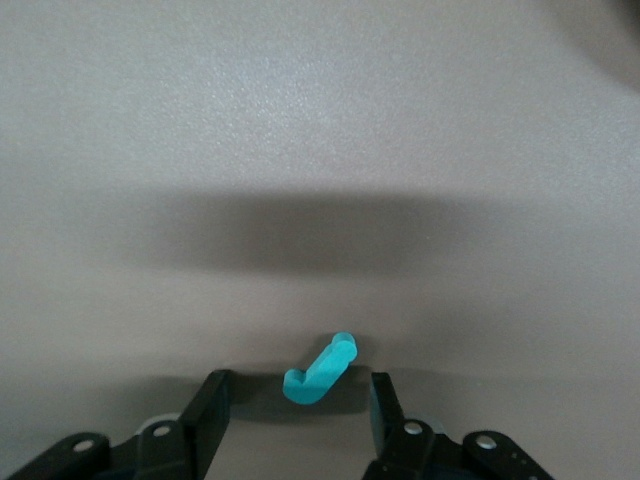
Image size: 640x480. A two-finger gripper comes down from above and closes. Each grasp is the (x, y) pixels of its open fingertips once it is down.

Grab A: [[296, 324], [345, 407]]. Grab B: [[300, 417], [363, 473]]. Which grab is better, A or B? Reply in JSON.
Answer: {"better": "A", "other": "misses"}

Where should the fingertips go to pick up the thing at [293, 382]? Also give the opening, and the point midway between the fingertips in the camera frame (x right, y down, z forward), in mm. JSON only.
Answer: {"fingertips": [[294, 332], [350, 398]], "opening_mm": 36, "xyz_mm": [0, 48, 153]}

